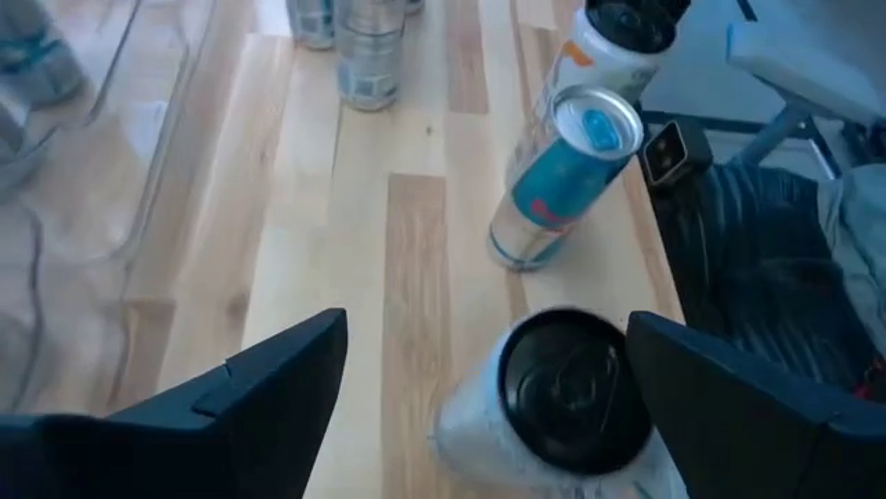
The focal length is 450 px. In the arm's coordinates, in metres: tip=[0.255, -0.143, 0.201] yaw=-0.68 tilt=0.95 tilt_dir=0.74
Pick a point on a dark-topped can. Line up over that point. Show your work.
Dark-topped can: pixel (571, 392)
Going straight down, the gripper lands at: (399, 461)
Error right in the image ≈ 0.036 m
Error up in the image ≈ -0.003 m
Image right, in the arm's axes = (cos(yaw), sin(yaw)) = (cos(-0.68), sin(-0.68)) = (0.778, -0.629)
Image up, in the arm's axes = (-sin(yaw), cos(yaw)) = (0.629, 0.778)
Move = error right × image right + error up × image up = 0.036 × (0.778, -0.629) + (-0.003) × (0.629, 0.778) = (0.026, -0.025) m
Target = tip + move = (0.255, -0.143) + (0.026, -0.025) = (0.281, -0.168) m
Distance to move = √(0.026² + (-0.025)²) = 0.036 m
Lined up before moving (within 0.02 m)? 0.036 ≥ 0.02, so no
